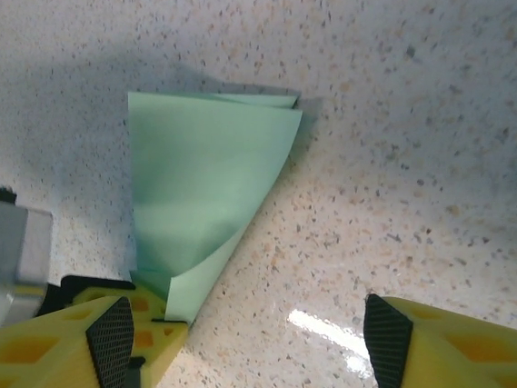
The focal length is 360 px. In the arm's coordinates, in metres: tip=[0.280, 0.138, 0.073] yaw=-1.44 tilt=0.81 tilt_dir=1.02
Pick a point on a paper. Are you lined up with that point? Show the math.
Paper: at (206, 179)
Spot straight below the gripper: (353, 268)
Offset right in the picture ≈ -0.078 m
Offset up in the picture ≈ 0.038 m
Picture right, in the arm's axes = (cos(yaw), sin(yaw)) = (cos(-1.44), sin(-1.44)) = (0.130, -0.991)
Picture up, in the arm's axes = (-sin(yaw), cos(yaw)) = (0.991, 0.130)
Move = offset right × picture right + offset up × picture up = -0.078 × (0.130, -0.991) + 0.038 × (0.991, 0.130) = (0.028, 0.082) m
New position = tip + move = (0.280, 0.138) + (0.028, 0.082) = (0.308, 0.220) m
Length of the move = √(0.028² + 0.082²) = 0.087 m
Lined up (within 0.02 m)? 0.087 ≥ 0.02, so no
